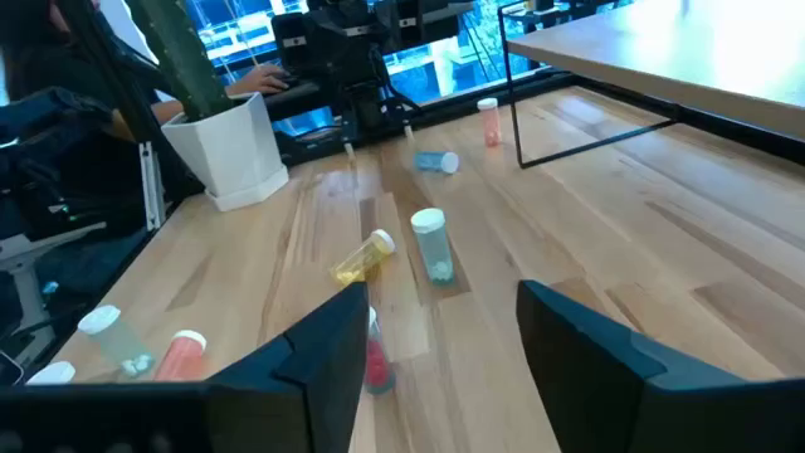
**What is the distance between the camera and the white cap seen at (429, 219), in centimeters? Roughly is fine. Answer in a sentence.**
Along the camera's viewing axis, the white cap seen at (429, 219) is 32 cm out.

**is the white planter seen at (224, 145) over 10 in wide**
No

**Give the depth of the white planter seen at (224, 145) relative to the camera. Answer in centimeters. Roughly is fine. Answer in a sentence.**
The white planter seen at (224, 145) lies at roughly 55 cm from the camera.

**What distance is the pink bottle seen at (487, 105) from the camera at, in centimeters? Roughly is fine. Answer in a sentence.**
The distance between the lens and the pink bottle seen at (487, 105) is 58 cm.

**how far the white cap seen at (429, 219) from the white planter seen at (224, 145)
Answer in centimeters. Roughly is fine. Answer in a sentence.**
The estimated distance from the white planter seen at (224, 145) to the white cap seen at (429, 219) is 37 cm.

